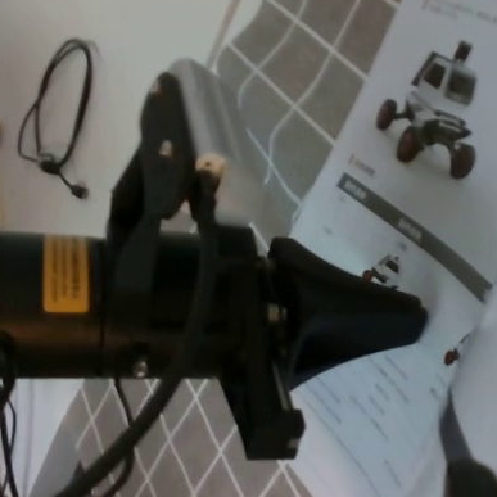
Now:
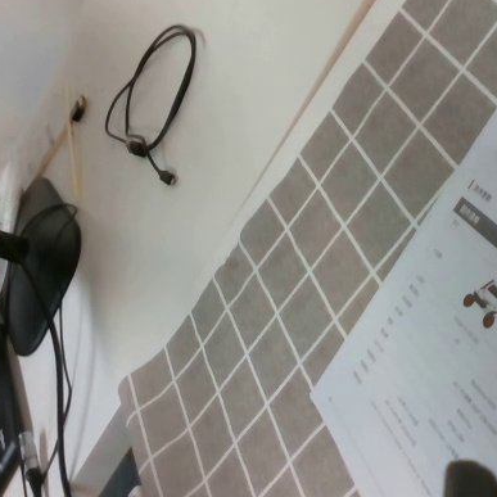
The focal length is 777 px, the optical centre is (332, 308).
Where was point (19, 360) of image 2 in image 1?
out of view
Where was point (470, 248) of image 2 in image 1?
[360, 225]
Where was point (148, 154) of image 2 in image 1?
[59, 171]
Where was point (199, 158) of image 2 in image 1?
[110, 168]
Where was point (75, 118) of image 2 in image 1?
out of view
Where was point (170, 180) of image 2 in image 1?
[81, 194]
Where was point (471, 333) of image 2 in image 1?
hidden
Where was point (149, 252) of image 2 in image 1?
hidden
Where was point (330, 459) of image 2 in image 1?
hidden
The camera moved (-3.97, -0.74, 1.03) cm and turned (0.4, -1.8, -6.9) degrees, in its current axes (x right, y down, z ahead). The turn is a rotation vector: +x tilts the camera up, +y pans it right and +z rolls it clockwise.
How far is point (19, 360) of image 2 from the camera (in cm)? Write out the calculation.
In image 1: out of view, so can't triangulate
Estimated depth ≈ 84.7 cm
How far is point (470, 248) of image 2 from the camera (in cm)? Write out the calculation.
In image 1: (360, 225)
Lens distortion: small
Without the rotation = (360, 225) rotated by (-0.4, 1.8, 6.9) degrees = (394, 236)
Disparity in x = 394 − 470 = -76 px
Pixels from centre = 394 − 332 = 62 px
Depth = (focal length × move right − pixels from centre × move ahead) ÷ disparity = (777 × (-3.97) − 62 × 1.03) ÷ (-76) = (-3084.69 − 63.86) ÷ (-76) = -3148.55 ÷ (-76) = 41.4 cm
